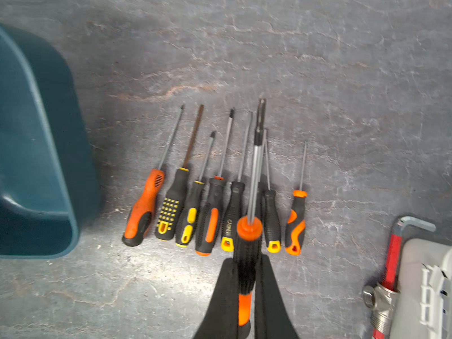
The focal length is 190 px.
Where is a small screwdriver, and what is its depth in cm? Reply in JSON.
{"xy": [294, 236], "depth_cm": 24.7}
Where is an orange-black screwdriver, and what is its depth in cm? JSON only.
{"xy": [207, 230], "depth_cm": 24.6}
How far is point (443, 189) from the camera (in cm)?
27.4
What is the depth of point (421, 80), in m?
0.295
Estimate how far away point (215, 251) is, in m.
0.273
